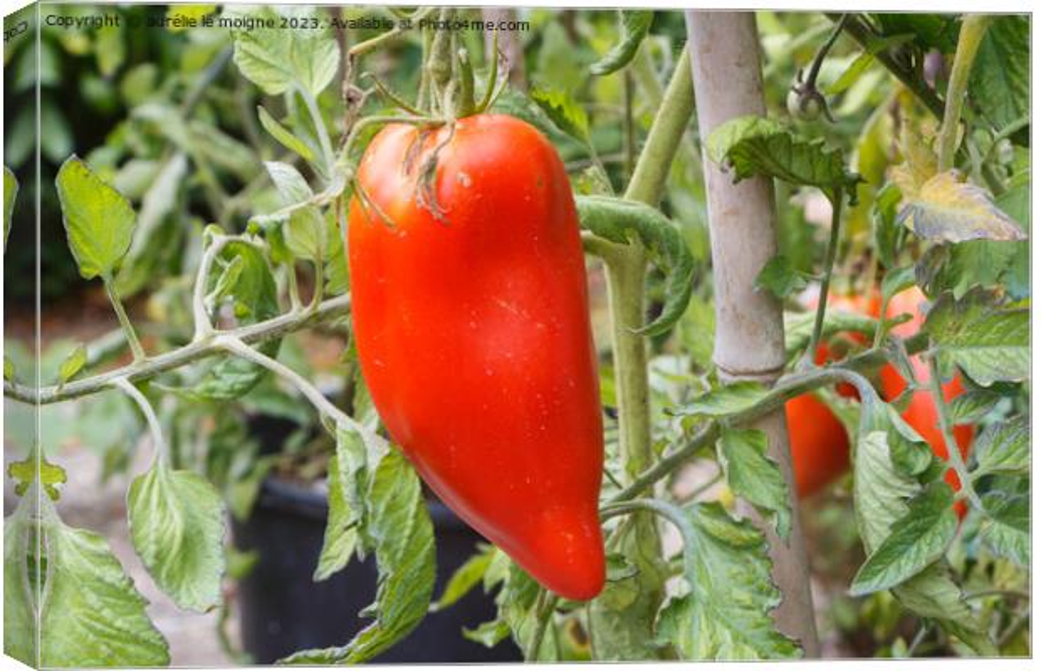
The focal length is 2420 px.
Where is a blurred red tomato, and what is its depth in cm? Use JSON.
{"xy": [820, 420], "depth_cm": 84.2}
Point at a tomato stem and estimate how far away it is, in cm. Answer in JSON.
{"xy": [630, 353], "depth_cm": 72.7}
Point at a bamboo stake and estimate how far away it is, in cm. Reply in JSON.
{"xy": [737, 274], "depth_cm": 69.4}
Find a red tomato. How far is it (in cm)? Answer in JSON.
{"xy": [486, 336], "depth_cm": 61.8}
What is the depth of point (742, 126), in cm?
65.8
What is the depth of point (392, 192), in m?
0.617
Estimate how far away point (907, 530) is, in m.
0.654
